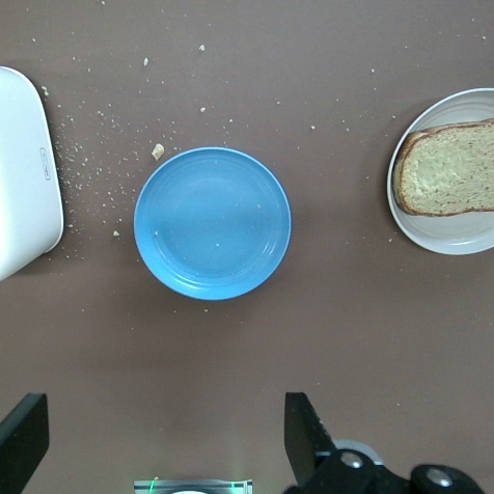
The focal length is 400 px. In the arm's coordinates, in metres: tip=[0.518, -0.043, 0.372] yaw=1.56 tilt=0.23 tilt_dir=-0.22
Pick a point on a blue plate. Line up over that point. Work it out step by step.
Blue plate: pixel (213, 222)
Going straight down, the gripper lands at: (199, 207)
Gap right in the picture ≈ 0.017 m
Gap up in the picture ≈ -0.020 m
Picture right, in the arm's axes = (cos(yaw), sin(yaw)) = (cos(1.56), sin(1.56)) = (0.011, 1.000)
Picture up, in the arm's axes = (-sin(yaw), cos(yaw)) = (-1.000, 0.011)
Move = gap right * picture right + gap up * picture up = 0.017 * (0.011, 1.000) + (-0.020) * (-1.000, 0.011) = (0.020, 0.017) m
Target = tip + move = (0.518, -0.043) + (0.020, 0.017) = (0.538, -0.026) m
Length of the move = sqrt(0.020^2 + 0.017^2) = 0.026 m
Lined up before the move (within 0.02 m)? 0.026 >= 0.02, so no
